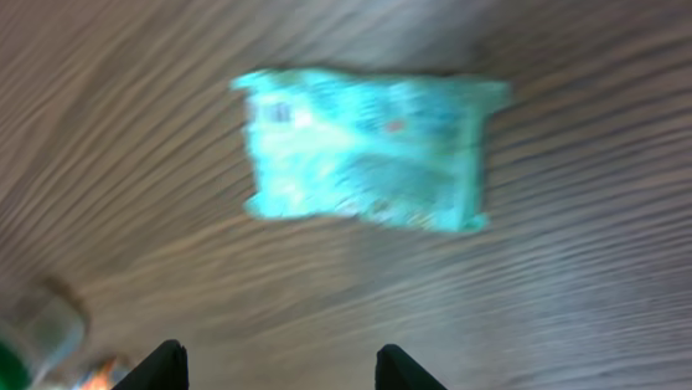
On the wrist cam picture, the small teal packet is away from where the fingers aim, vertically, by 2.5 centimeters up.
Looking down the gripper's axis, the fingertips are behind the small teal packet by 11.0 centimeters.
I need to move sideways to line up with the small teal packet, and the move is 3.3 centimeters right.
